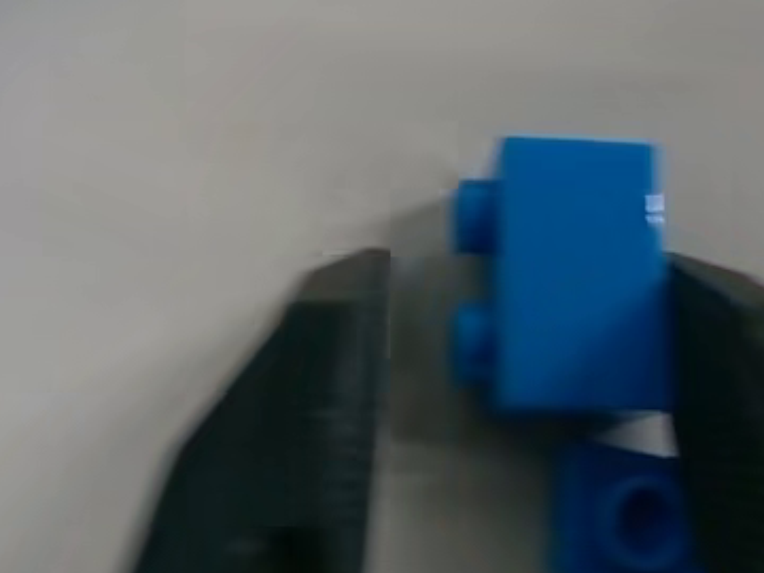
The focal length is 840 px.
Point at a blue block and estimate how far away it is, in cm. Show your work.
Position in the image: (565, 221)
Edges: (489, 275), (667, 275)
Span in pixels = 667 - 489 = 178 px
Real span: about 2.0 cm
Depth = focal length * real span / span in pixels = 840 * 2.0 / 178 = 9.4 cm
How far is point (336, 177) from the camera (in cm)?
10.7
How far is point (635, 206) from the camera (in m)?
0.099
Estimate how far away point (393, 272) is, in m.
0.101
